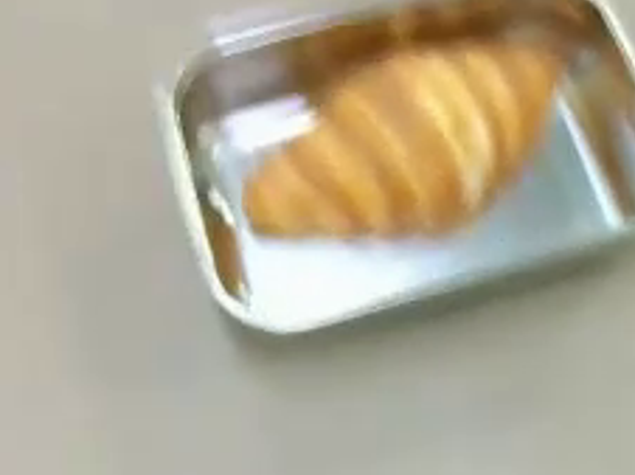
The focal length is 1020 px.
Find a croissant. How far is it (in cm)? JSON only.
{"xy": [425, 130], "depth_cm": 39.5}
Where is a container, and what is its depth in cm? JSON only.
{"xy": [599, 178], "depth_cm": 43.7}
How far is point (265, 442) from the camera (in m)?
0.39
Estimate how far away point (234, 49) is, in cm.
38.3
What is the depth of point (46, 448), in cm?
38.2
